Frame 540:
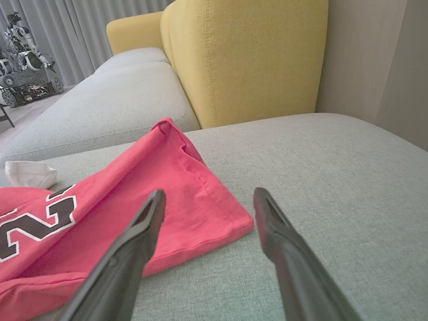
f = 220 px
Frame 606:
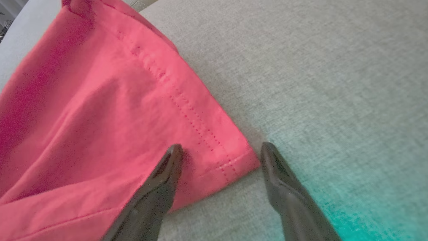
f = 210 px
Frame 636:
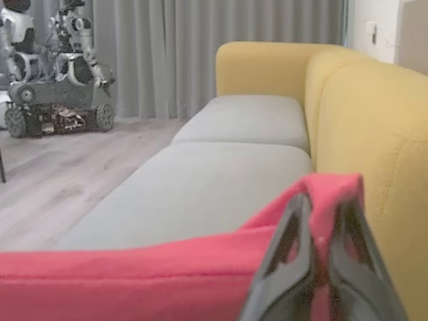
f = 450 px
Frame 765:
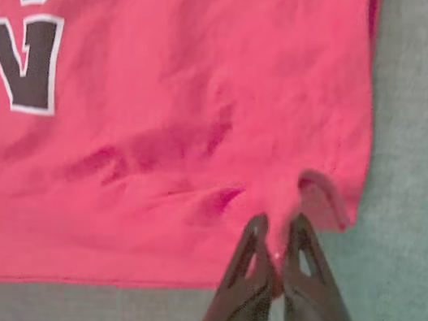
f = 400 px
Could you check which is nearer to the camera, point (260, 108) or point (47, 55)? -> Point (260, 108)
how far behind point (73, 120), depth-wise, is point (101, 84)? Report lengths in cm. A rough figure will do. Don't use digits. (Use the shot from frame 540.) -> Thirty-four centimetres
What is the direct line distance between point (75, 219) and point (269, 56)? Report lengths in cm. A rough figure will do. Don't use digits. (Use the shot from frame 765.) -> Eleven centimetres
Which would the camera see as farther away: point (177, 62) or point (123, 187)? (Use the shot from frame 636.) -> Point (177, 62)
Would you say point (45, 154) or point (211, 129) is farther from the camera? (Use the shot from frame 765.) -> Point (45, 154)
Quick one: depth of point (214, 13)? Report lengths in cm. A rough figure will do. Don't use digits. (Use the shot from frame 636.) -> Three hundred sixty-eight centimetres
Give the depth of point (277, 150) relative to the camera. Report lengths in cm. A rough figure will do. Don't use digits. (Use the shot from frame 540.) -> Thirty-three centimetres
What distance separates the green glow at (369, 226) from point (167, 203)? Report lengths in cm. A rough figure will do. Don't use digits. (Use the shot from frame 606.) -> Eight centimetres
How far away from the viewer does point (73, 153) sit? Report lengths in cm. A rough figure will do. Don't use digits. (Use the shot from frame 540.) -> Fifty-six centimetres
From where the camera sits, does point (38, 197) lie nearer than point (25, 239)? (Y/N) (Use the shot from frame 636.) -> N
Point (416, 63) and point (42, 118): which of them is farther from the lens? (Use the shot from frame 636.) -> Point (42, 118)
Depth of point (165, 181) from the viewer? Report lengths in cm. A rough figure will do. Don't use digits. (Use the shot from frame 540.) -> Twenty-three centimetres
